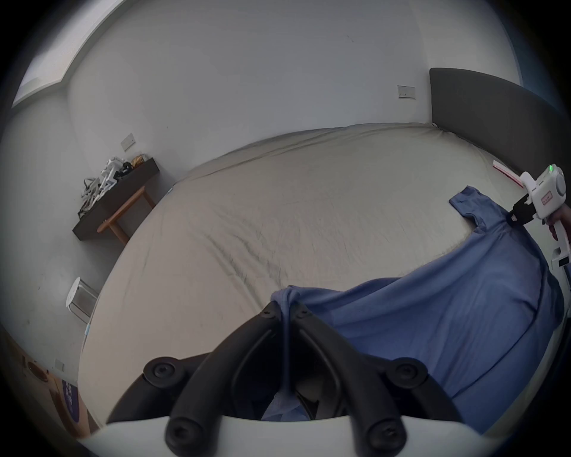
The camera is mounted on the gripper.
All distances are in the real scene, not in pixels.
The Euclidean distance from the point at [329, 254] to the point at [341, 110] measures 1.068 m.
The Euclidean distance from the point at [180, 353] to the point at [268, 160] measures 0.740 m.
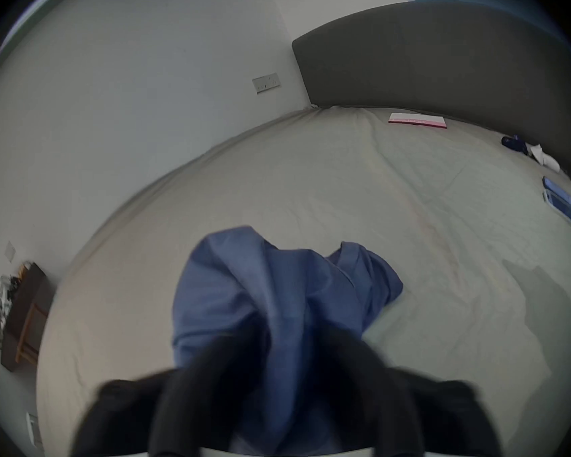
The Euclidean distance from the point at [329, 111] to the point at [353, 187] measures 0.784 m.
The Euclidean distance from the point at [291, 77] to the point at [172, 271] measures 1.304 m.
